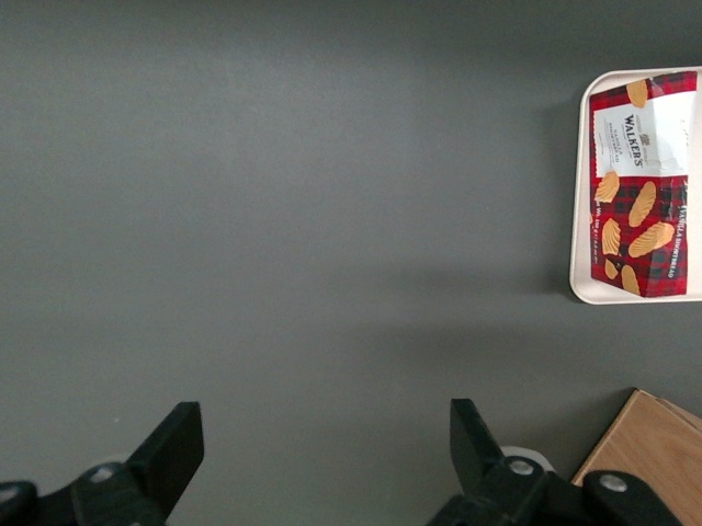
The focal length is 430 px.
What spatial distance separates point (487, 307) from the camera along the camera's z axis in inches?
20.80

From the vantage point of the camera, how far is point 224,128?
1.610ft

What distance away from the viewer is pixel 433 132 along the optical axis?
0.485m

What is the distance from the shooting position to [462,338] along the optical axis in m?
0.538

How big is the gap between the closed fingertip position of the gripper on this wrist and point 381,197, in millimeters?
368

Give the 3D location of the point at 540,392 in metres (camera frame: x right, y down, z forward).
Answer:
(0.242, 0.162, 0.552)

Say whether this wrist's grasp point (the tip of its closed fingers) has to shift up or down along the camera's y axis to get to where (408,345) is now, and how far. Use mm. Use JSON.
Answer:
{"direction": "down", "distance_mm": 46}

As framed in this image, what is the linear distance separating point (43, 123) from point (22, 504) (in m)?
0.543

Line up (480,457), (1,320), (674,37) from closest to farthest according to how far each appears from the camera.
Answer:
(480,457), (674,37), (1,320)

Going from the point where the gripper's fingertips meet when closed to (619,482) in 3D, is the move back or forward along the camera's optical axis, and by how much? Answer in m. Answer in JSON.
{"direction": "back", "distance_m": 0.069}

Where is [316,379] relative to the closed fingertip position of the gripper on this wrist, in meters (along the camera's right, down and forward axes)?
(-0.037, 0.093, 0.394)

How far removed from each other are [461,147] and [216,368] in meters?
0.413

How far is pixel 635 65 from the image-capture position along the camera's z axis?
0.463 metres

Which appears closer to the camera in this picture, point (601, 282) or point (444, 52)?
point (444, 52)

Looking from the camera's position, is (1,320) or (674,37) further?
(1,320)

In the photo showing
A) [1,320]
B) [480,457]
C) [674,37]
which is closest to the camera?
[480,457]

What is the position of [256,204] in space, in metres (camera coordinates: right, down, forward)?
(-0.117, -0.077, 0.509)

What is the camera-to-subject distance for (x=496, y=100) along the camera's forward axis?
47.5 cm

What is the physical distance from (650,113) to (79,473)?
0.820 metres

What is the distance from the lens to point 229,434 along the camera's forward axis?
0.580 metres

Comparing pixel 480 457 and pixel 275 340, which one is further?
pixel 275 340

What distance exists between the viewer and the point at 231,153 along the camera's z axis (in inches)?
19.55

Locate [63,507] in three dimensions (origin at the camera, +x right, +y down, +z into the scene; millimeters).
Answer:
(-68, 56, 99)

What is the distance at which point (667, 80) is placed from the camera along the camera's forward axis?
377 millimetres

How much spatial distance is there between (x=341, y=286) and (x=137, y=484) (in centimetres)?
42.7

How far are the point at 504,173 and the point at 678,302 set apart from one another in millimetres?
274

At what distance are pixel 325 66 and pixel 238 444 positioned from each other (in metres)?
0.497
